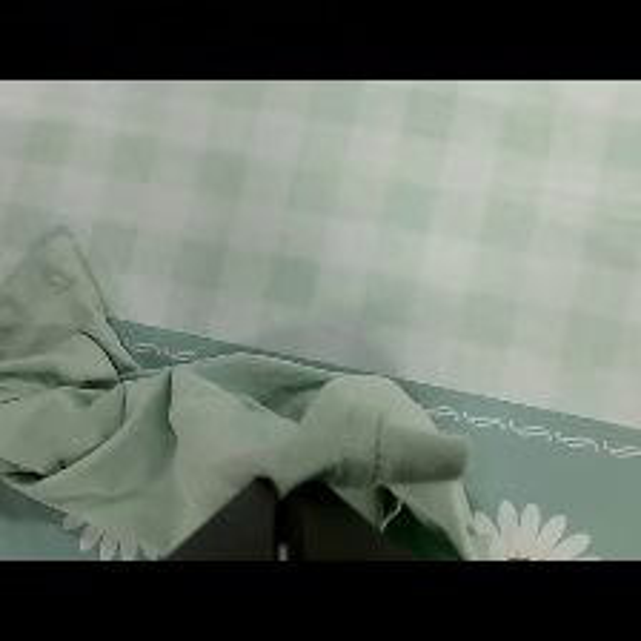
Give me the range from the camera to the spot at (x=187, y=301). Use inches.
About 22in
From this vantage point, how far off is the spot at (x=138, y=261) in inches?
About 22in
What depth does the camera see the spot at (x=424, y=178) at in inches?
About 21in
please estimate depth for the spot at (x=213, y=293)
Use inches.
About 22in
